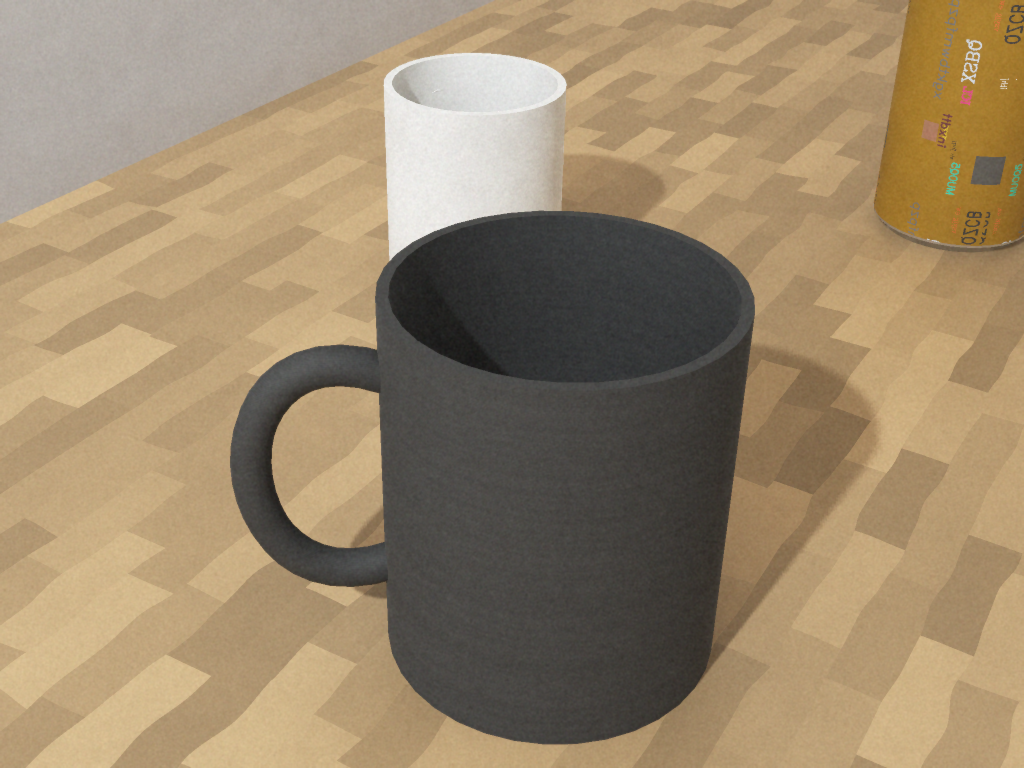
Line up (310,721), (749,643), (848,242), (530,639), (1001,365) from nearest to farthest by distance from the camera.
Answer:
(530,639), (310,721), (749,643), (1001,365), (848,242)

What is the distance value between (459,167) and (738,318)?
0.177m

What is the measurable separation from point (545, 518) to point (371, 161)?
1.238 ft

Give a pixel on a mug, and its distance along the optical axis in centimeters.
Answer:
(535,484), 29.1 centimeters

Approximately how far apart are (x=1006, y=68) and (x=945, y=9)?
0.108 feet

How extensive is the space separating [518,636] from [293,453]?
0.476 feet

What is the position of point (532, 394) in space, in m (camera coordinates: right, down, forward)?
(0.004, 0.002, 0.279)

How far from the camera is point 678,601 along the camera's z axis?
1.055 ft

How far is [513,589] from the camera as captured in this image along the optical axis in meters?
0.307

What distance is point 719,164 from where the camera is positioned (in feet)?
2.116

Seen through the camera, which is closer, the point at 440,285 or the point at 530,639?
the point at 530,639

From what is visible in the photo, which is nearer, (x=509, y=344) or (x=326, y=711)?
(x=326, y=711)

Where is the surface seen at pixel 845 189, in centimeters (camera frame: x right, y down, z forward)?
(15.4, -9.0, 62.3)

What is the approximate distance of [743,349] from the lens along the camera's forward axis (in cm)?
30.1

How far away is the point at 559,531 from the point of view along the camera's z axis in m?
0.297

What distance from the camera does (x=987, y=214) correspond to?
55.6 centimetres

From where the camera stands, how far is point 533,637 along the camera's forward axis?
314mm

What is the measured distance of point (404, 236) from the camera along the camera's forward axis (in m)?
0.495
